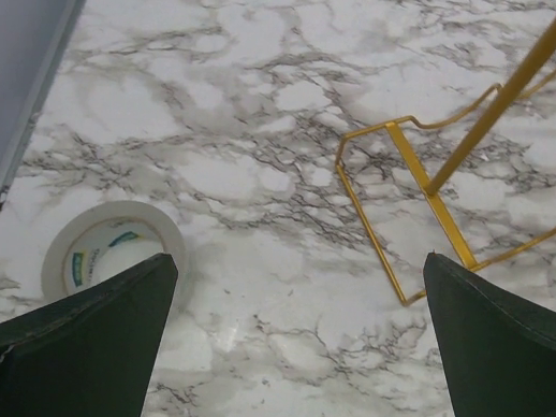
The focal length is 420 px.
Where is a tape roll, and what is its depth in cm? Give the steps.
Position in the image: (116, 233)
Edges: (49, 249), (187, 256)
Span in the image = sqrt((187 - 49)**2 + (256 - 249)**2) = 138 px
Real span ~ 11.0 cm
Distance = focal length * real span / span in the image = 420 * 11.0 / 138 = 33.5 cm
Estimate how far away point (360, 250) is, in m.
0.388
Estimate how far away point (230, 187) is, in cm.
40.7
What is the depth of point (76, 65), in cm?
45.5
